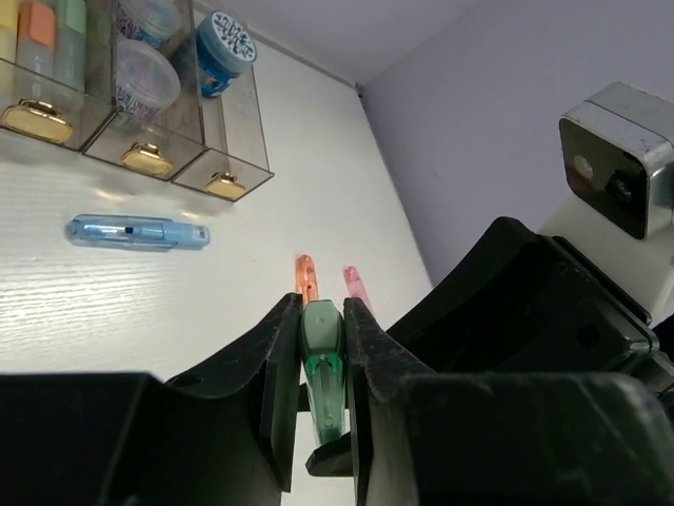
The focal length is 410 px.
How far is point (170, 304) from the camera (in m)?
0.35
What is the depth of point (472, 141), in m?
0.79
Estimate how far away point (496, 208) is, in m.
0.77
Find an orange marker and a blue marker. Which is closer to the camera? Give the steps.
Orange marker: pixel (305, 271), depth: about 49.4 cm
Blue marker: pixel (134, 232), depth: about 33.6 cm
Depths: 33.6 < 49.4
Closer to the camera: blue marker
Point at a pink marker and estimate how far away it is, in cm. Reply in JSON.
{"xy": [354, 284], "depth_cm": 56.8}
